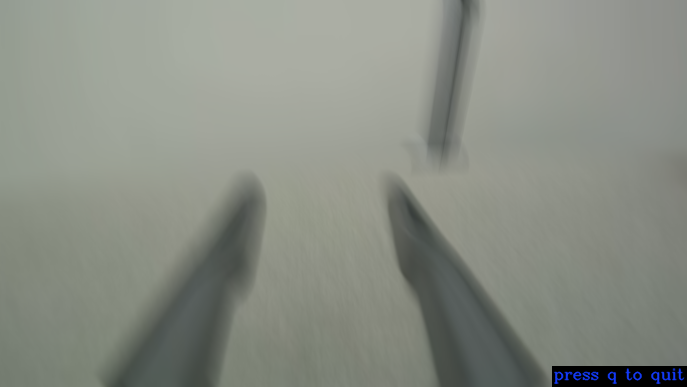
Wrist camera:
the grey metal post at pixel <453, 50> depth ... 50.8 cm.
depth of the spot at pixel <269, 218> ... 21.4 cm.
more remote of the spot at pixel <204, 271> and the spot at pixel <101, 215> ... The spot at pixel <101, 215>.
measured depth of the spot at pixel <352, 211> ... 21.9 cm.
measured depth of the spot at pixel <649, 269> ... 16.5 cm.
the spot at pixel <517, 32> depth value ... 49.1 cm.
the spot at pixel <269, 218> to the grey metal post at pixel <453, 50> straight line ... 45.1 cm.
